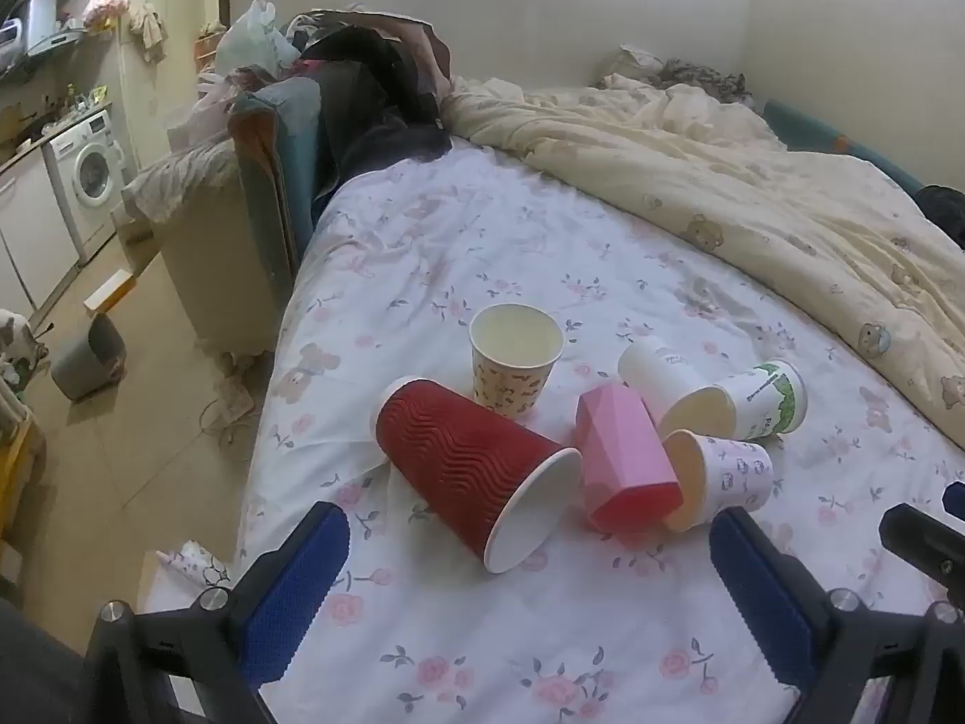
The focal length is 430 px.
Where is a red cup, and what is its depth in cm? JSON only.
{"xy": [496, 480], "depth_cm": 21.6}
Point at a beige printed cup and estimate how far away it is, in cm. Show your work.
Pixel: (516, 339)
Edges: (469, 336), (548, 376)
Span in pixels = √((548 − 469)² + (376 − 336)²) = 89 px
Actual span ≈ 6.3 cm
Depth = focal length × actual span ÷ span in pixels = 430 × 6.3 ÷ 89 = 30.4 cm
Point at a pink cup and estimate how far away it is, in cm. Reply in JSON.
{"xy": [631, 489], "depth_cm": 24.7}
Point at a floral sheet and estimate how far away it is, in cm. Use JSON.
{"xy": [600, 680], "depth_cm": 20.6}
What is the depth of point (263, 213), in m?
0.440
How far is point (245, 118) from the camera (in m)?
0.334
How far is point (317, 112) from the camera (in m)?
0.463
